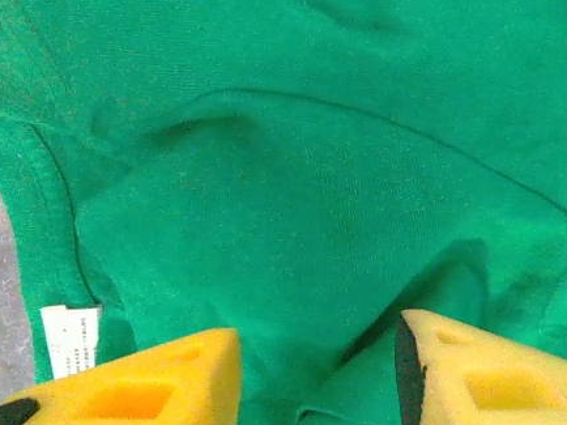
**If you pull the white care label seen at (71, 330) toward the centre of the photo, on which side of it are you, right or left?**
Right.

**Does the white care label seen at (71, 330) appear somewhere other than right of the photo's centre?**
Yes.

